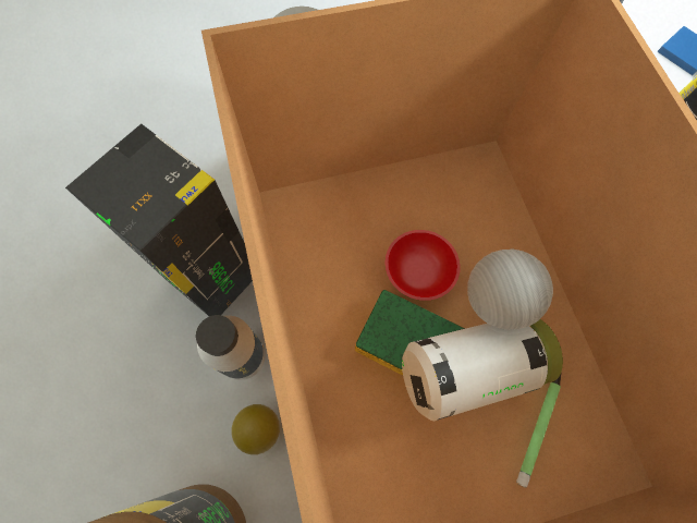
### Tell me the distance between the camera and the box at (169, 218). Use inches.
11.5 in

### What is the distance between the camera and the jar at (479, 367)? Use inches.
14.1 in

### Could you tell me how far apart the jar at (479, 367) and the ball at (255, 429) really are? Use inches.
7.7 in

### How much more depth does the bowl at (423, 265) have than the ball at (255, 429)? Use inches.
3.8 in

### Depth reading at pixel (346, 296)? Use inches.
18.6 in

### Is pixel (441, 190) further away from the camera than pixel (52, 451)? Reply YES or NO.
YES

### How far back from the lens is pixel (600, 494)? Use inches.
16.3 in

